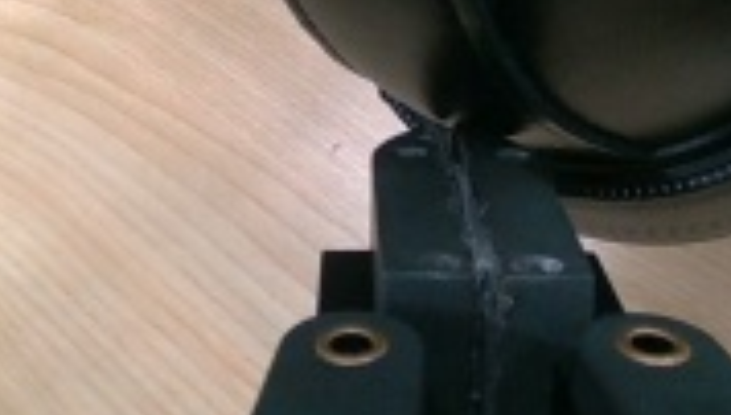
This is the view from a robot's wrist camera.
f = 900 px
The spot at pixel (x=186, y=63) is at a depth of 11.7 in.
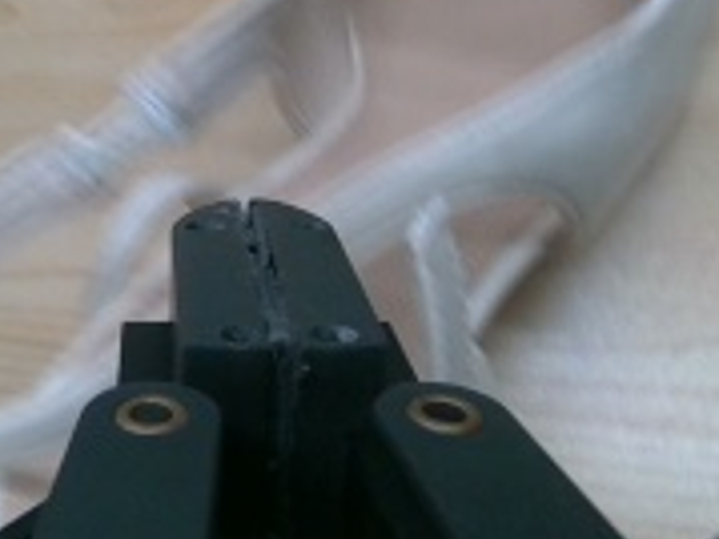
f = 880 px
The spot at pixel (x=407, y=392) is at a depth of 3.2 in.
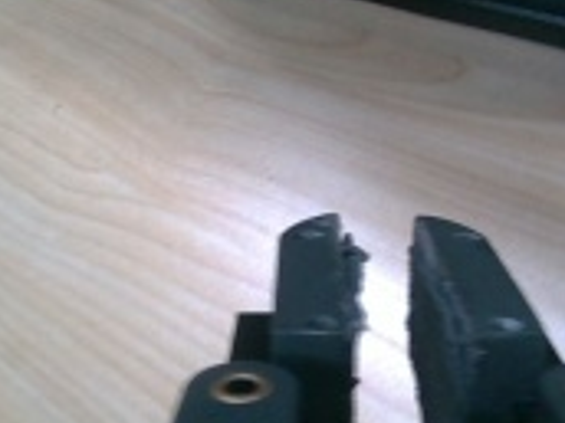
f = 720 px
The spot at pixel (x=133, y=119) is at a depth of 11.4 in.
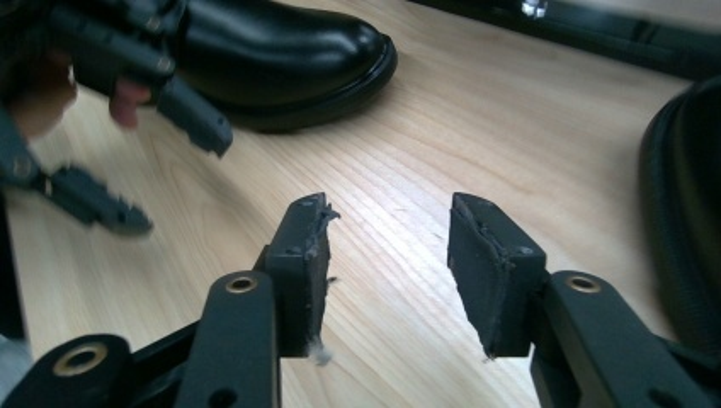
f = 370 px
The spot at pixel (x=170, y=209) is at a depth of 9.6 in.
